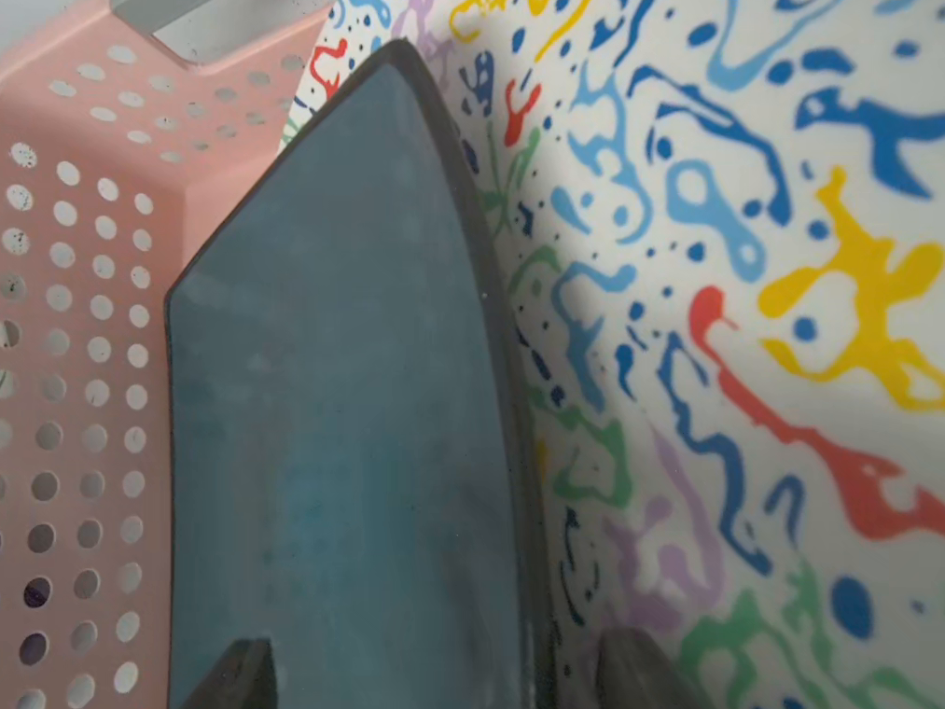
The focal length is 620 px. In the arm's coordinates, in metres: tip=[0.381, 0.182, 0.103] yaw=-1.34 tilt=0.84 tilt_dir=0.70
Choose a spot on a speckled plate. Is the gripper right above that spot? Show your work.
Speckled plate: pixel (909, 202)
Spot straight below the gripper: (530, 579)
Offset right in the image ≈ 0.069 m
Offset up in the image ≈ 0.052 m
Image right, in the arm's axes = (cos(yaw), sin(yaw)) = (cos(-1.34), sin(-1.34)) = (0.229, -0.973)
Image up, in the arm's axes = (-sin(yaw), cos(yaw)) = (0.973, 0.229)
Move = offset right · image right + offset up · image up = 0.069 · (0.229, -0.973) + 0.052 · (0.973, 0.229) = (0.066, -0.055) m
Goal = tip + move = (0.381, 0.182) + (0.066, -0.055) = (0.447, 0.127) m
Length of the move = √(0.066² + (-0.055)²) = 0.086 m
Lined up (within 0.02 m)? 0.086 ≥ 0.02, so no
